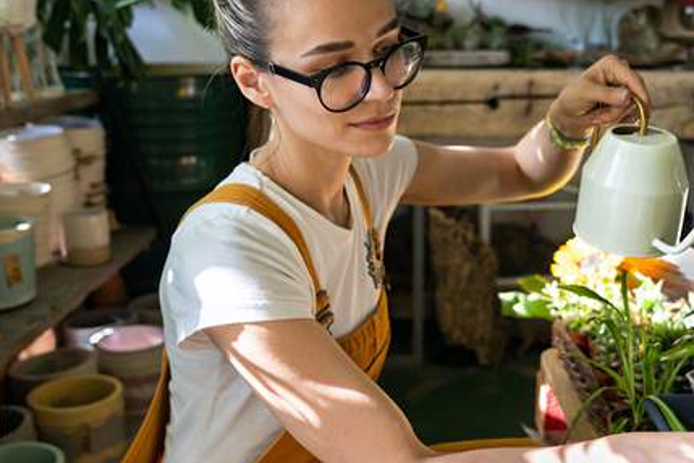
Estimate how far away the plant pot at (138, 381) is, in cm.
235.0
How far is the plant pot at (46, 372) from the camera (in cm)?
230.7
